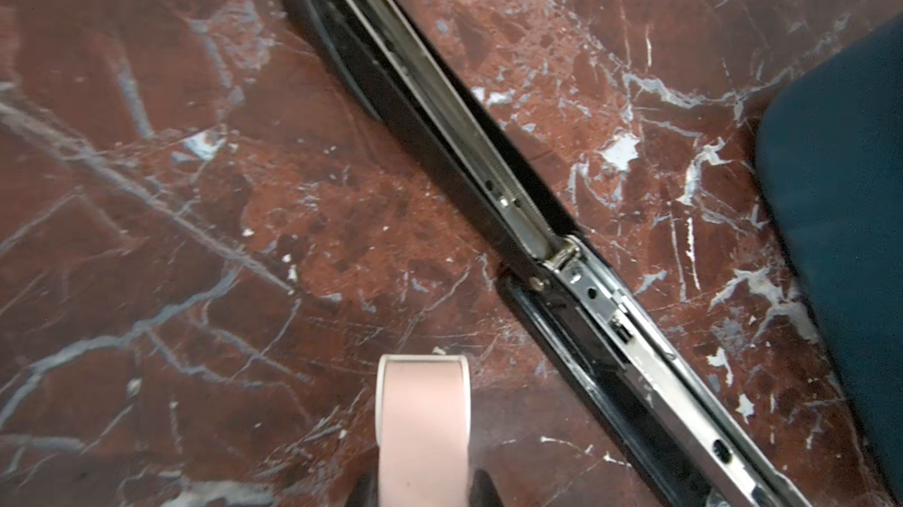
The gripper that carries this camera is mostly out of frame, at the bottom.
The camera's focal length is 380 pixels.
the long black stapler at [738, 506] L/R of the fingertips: right
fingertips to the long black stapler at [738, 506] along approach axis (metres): 0.024
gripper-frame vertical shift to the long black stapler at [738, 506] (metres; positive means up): -0.041
